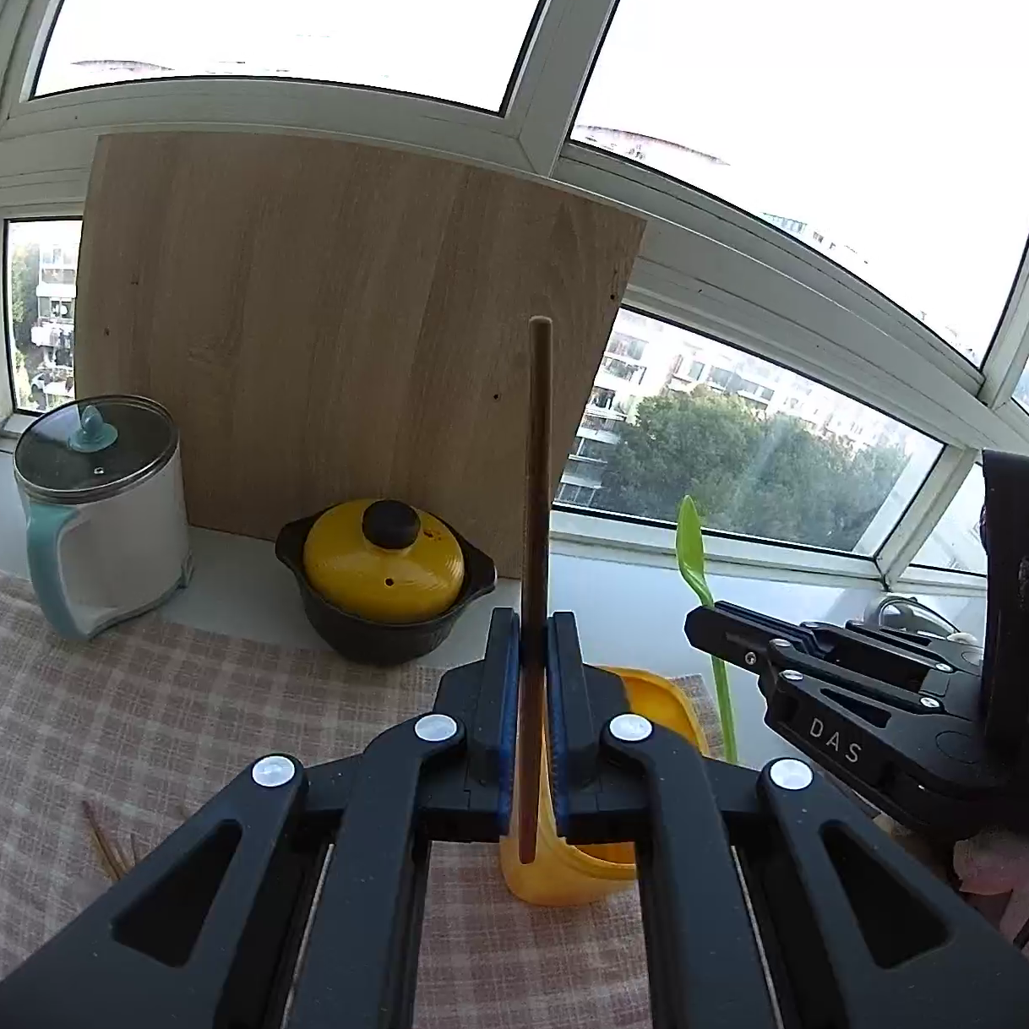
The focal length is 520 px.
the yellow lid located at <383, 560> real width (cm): 14.1
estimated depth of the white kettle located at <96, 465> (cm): 30.9
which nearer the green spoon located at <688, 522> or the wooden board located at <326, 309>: green spoon
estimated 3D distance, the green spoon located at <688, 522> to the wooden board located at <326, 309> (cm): 36.4
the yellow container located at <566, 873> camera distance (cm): 23.2
